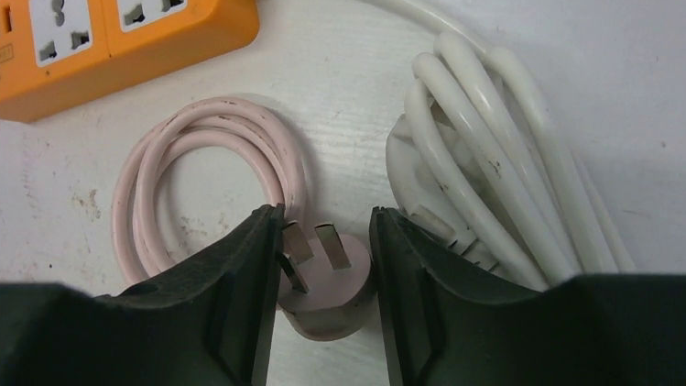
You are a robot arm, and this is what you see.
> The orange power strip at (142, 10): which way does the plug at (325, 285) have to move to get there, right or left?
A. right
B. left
B
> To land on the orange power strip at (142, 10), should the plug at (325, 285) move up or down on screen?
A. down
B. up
B
